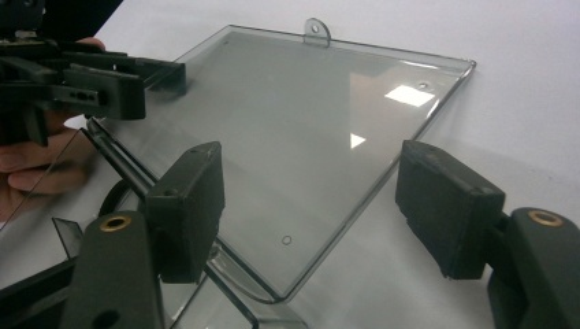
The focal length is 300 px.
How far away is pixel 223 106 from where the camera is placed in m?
0.20

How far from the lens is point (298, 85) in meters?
0.17

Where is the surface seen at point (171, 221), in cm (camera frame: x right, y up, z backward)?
(-2.7, -1.3, -6.7)

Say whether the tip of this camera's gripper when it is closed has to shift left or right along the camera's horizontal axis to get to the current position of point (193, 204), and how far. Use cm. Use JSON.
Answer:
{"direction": "left", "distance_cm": 3.2}

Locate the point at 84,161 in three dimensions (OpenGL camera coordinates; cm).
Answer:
(-13.6, 0.2, -19.5)

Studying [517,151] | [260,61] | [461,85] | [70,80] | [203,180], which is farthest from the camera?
[260,61]

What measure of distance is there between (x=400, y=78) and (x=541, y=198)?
0.08 metres

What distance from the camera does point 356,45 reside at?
0.546ft

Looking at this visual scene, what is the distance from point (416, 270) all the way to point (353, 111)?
78 mm

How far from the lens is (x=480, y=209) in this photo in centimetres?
6.6

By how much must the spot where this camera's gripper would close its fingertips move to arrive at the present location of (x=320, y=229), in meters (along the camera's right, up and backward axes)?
(0.005, -0.022, -0.016)

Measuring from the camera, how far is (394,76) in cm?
14.6

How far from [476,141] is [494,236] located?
0.201 ft

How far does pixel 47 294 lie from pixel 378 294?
0.10 meters

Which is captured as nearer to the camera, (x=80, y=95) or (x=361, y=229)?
(x=361, y=229)

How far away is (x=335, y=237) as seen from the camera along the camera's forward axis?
0.407 feet

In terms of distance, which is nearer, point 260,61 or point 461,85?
point 461,85

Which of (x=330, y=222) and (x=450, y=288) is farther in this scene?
(x=330, y=222)

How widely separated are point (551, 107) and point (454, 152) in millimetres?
36

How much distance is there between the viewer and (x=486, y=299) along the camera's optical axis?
0.09m

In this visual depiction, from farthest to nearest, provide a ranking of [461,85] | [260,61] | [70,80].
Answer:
[260,61]
[70,80]
[461,85]

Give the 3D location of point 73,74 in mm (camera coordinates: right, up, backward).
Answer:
(-111, 46, -152)

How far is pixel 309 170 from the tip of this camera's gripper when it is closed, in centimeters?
3.2

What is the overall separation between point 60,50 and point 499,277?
26.9cm

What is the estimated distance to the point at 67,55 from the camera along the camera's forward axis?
0.20 meters

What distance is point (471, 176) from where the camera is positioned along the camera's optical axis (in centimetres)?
7.3

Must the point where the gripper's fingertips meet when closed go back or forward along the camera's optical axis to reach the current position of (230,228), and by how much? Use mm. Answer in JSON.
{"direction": "forward", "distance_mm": 39}
